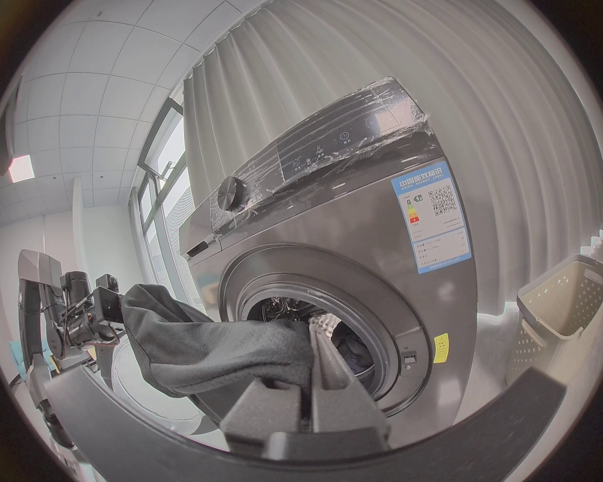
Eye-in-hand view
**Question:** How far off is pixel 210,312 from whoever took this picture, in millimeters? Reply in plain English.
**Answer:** Pixel 210,312 is at a depth of 409 millimeters.

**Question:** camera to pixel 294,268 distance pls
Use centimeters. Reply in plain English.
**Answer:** Pixel 294,268 appears at a camera distance of 24.6 centimeters.

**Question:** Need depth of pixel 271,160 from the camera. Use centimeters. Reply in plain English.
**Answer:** Pixel 271,160 sits 22.5 centimeters from the camera.

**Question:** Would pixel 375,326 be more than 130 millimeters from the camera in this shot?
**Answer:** Yes.

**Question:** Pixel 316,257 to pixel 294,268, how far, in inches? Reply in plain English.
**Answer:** Straight-line distance, pixel 316,257 to pixel 294,268: 1.7 inches.

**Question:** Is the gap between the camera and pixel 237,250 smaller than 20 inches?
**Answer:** Yes.

